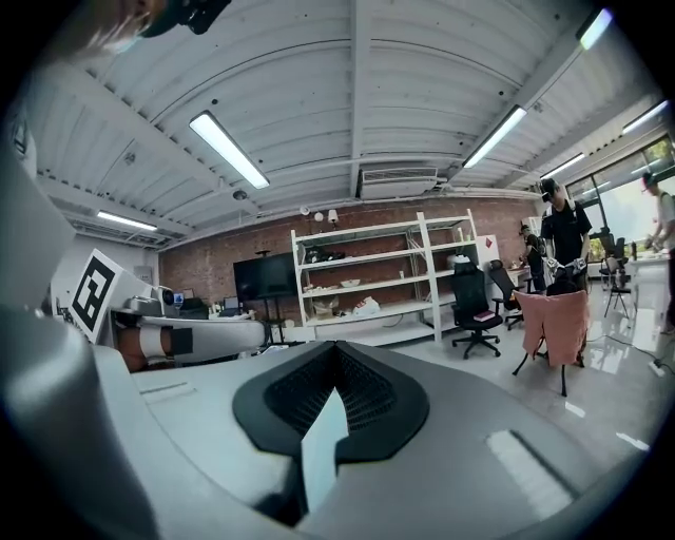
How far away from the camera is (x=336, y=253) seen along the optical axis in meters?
2.291

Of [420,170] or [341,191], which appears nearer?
[420,170]

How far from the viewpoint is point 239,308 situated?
264.1cm

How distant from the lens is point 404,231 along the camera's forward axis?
8.764 feet

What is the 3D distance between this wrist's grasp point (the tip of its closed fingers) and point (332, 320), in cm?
221.7

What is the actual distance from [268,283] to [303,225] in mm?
1237

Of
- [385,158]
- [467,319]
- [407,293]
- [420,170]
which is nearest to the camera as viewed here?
[467,319]

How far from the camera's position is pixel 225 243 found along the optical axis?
3025 millimetres

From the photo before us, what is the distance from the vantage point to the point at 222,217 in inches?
118.73

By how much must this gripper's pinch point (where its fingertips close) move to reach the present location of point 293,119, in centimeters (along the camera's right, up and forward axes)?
(-44.3, 154.0, 114.7)

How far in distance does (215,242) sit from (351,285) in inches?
124.49

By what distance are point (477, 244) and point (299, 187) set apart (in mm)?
3143

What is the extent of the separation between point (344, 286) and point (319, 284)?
0.675 m

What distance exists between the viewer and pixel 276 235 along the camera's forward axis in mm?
2933

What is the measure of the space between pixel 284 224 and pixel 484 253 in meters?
3.625

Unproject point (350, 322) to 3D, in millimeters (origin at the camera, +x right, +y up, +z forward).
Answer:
(226, -1009, 2721)

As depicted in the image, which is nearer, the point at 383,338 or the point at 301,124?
the point at 301,124

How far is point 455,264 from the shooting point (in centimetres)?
198.2

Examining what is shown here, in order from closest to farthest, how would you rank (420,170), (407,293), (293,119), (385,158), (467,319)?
(293,119)
(467,319)
(385,158)
(420,170)
(407,293)

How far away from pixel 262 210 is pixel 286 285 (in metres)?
1.695

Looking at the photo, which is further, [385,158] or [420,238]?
[420,238]

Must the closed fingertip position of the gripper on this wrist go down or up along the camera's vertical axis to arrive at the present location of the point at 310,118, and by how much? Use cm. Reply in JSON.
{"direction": "up", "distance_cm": 156.1}

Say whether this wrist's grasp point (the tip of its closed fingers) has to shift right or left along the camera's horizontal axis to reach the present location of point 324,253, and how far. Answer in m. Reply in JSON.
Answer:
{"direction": "left", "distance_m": 0.192}

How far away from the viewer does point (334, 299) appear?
7.399ft

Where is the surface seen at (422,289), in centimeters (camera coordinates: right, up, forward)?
(150.1, -43.0, 261.8)

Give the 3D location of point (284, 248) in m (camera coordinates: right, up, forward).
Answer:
(-1.010, 0.320, 2.898)

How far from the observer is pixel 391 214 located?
2.817 metres
